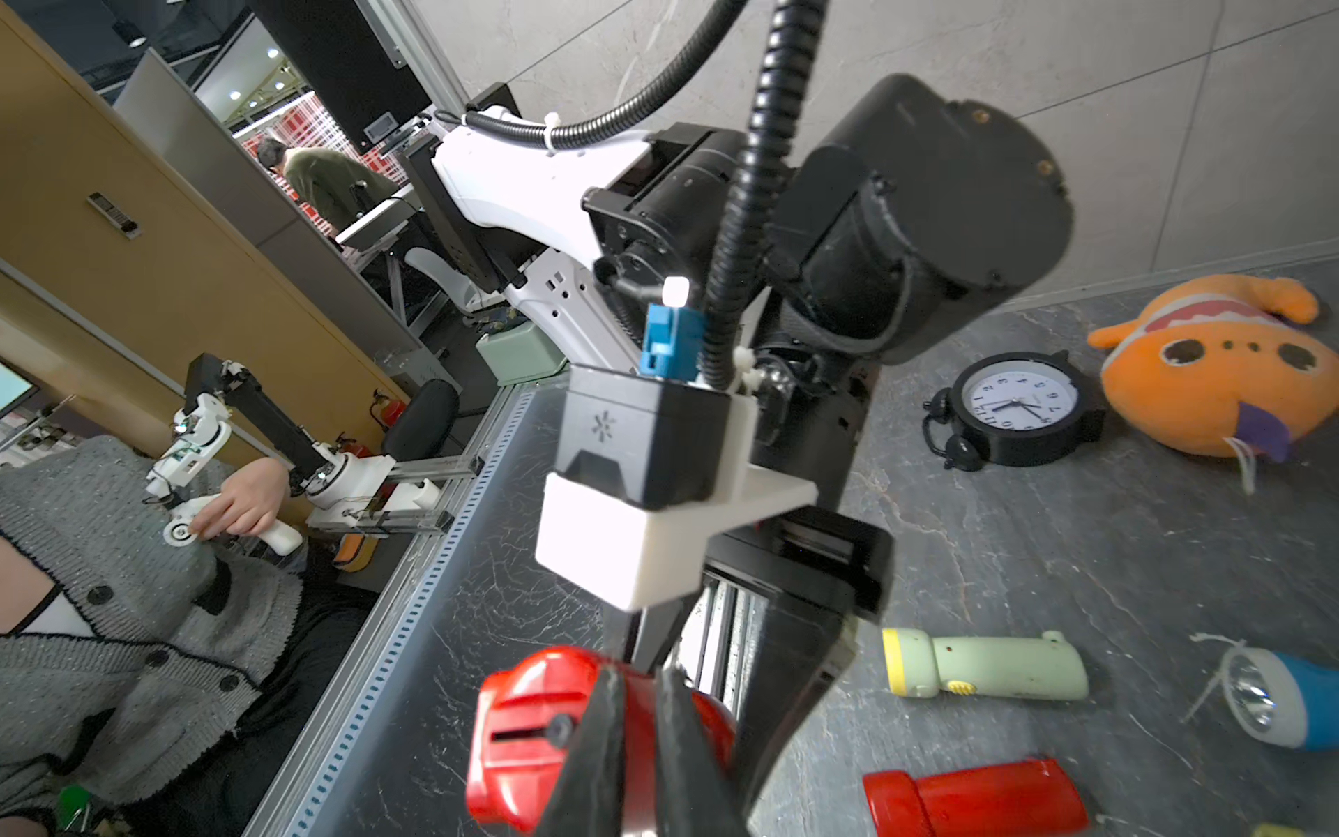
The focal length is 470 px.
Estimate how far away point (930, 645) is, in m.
0.36
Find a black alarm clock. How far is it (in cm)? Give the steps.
Location: (1020, 405)
Opposite edges: (1009, 353), (1017, 466)
Apparent size = √((1017 − 1009)² + (466 − 353)²) = 113 px
Real size ≈ 10.9 cm
Depth = focal length × real size ÷ apparent size = 470 × 10.9 ÷ 113 = 45.3 cm
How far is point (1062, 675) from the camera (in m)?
0.32
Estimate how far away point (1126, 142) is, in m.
0.47
